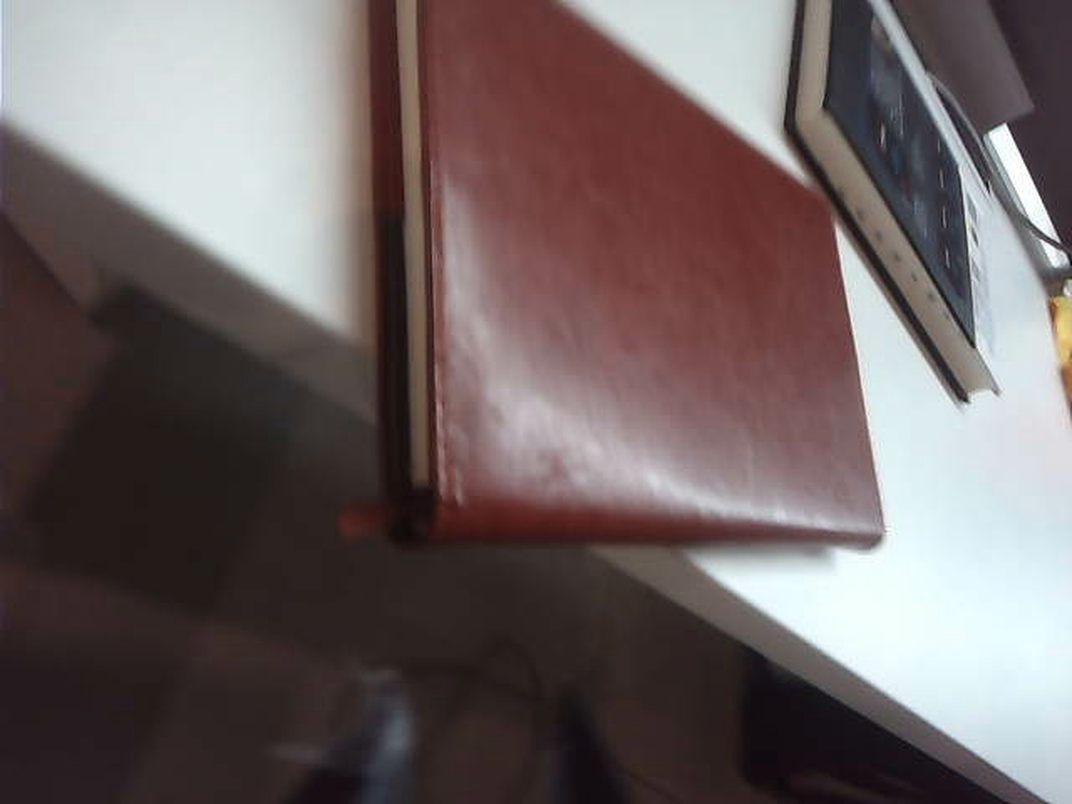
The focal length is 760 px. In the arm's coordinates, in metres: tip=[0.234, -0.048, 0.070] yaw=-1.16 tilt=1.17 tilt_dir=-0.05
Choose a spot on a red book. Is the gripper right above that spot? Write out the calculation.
Red book: pixel (620, 285)
Where the gripper would land: (275, 723)
Offset right in the image ≈ 0.059 m
Offset up in the image ≈ 0.106 m
Image right, in the arm's axes = (cos(yaw), sin(yaw)) = (cos(-1.16), sin(-1.16)) = (0.399, -0.917)
Image up, in the arm's axes = (-sin(yaw), cos(yaw)) = (0.917, 0.399)
Move = offset right × image right + offset up × image up = 0.059 × (0.399, -0.917) + 0.106 × (0.917, 0.399) = (0.121, -0.012) m
Goal = tip + move = (0.234, -0.048) + (0.121, -0.012) = (0.355, -0.060) m
Length of the move = √(0.121² + (-0.012)²) = 0.122 m
Lined up (within 0.02 m)? 0.122 ≥ 0.02, so no
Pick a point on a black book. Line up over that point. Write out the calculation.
Black book: pixel (905, 183)
Where the gripper would land: (275, 723)
Offset right in the image ≈ 0.297 m
Offset up in the image ≈ 0.295 m
Image right, in the arm's axes = (cos(yaw), sin(yaw)) = (cos(-1.16), sin(-1.16)) = (0.399, -0.917)
Image up, in the arm's axes = (-sin(yaw), cos(yaw)) = (0.917, 0.399)
Move = offset right × image right + offset up × image up = 0.297 × (0.399, -0.917) + 0.295 × (0.917, 0.399) = (0.389, -0.155) m
Goal = tip + move = (0.234, -0.048) + (0.389, -0.155) = (0.623, -0.203) m
Length of the move = √(0.389² + (-0.155)²) = 0.419 m
Lined up already (within 0.02 m)? 0.419 ≥ 0.02, so no
